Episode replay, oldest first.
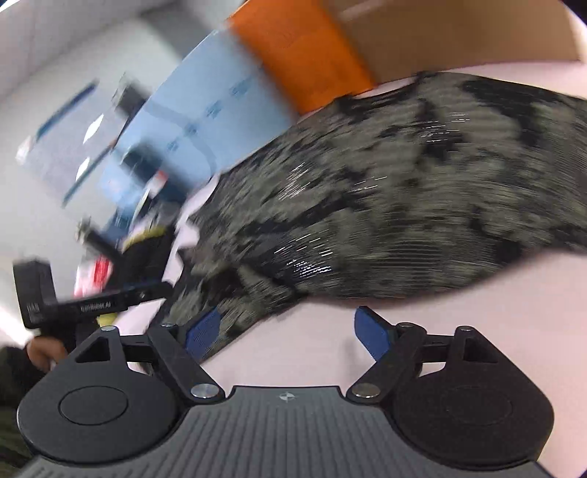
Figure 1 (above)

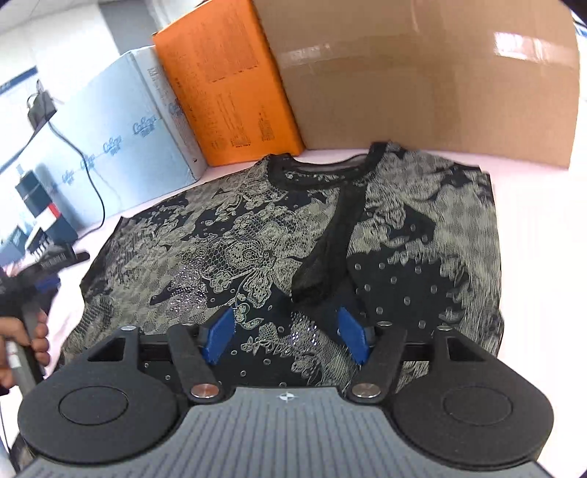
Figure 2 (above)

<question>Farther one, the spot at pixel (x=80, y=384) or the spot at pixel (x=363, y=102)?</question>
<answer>spot at pixel (x=363, y=102)</answer>
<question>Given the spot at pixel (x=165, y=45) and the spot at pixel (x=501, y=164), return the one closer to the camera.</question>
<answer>spot at pixel (x=501, y=164)</answer>
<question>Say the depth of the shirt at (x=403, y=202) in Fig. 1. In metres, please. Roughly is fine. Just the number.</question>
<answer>0.22</answer>
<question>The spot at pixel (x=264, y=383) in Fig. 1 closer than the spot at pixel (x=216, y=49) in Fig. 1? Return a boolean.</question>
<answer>true</answer>
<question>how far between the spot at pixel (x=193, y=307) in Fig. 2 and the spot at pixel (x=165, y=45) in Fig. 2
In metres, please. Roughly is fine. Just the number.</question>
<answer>0.42</answer>
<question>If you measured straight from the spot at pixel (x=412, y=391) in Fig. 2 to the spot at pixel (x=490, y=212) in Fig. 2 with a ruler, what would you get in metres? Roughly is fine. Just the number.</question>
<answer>0.23</answer>
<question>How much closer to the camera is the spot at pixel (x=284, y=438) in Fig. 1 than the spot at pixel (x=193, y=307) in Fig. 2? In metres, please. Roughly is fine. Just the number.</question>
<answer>0.20</answer>
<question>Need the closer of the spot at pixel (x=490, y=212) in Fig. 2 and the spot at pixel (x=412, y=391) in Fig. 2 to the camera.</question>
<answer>spot at pixel (x=412, y=391) in Fig. 2</answer>
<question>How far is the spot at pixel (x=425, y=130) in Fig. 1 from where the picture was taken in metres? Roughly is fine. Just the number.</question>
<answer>0.26</answer>
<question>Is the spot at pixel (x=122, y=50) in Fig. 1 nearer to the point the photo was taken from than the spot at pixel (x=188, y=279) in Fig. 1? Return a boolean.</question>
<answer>false</answer>
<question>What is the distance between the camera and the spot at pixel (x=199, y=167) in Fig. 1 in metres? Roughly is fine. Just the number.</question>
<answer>0.68</answer>
